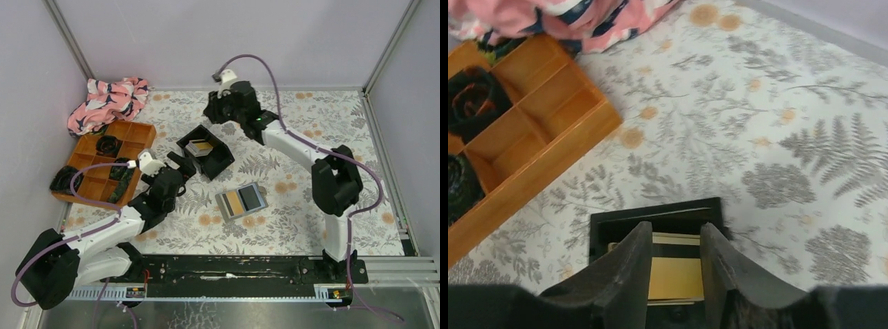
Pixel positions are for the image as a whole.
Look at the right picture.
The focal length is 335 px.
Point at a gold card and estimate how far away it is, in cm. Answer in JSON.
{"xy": [676, 277], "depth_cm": 29.1}
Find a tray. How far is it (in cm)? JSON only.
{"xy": [601, 227], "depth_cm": 29.5}
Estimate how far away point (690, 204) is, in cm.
28.1
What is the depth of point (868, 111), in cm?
35.4
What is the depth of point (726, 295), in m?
0.073
